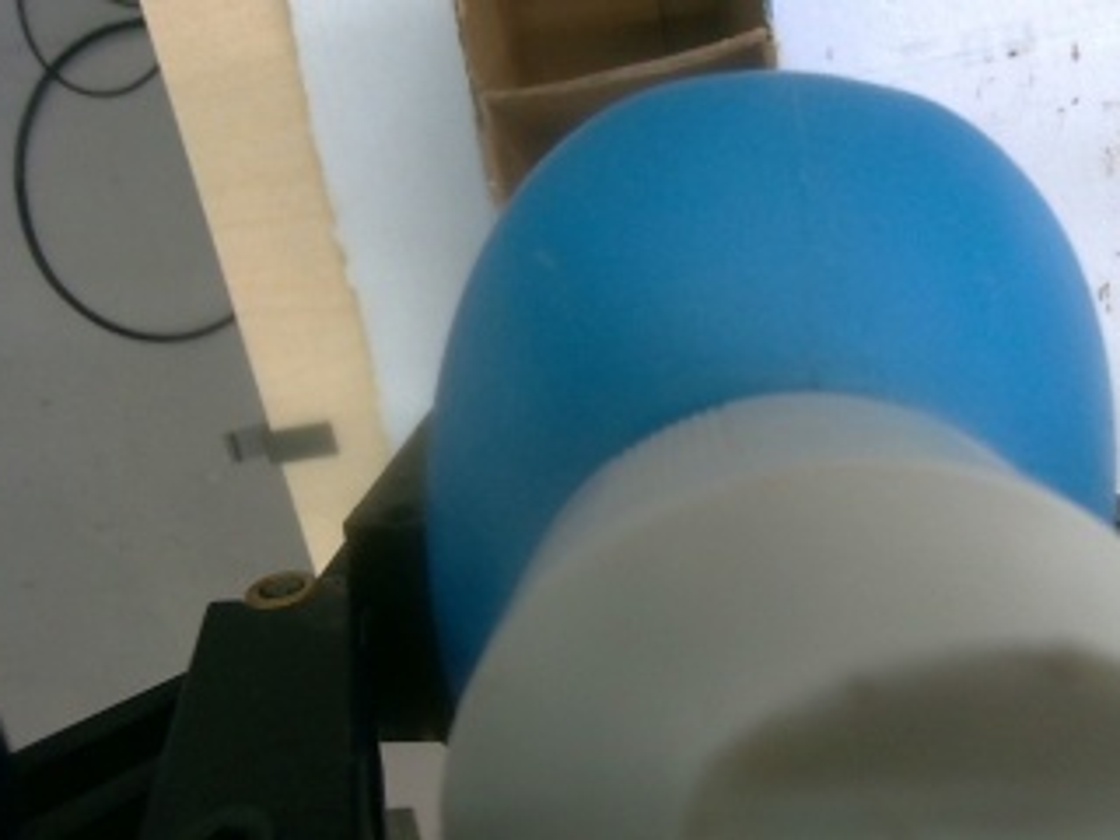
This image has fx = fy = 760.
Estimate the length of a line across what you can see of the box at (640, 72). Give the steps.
Real span ≈ 9.7 cm
Edges: (476, 102), (772, 48)
Span in pixels = √((772 − 476)² + (102 − 48)²) = 301 px
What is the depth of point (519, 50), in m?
0.37
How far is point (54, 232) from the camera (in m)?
1.10
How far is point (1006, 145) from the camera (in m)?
0.40
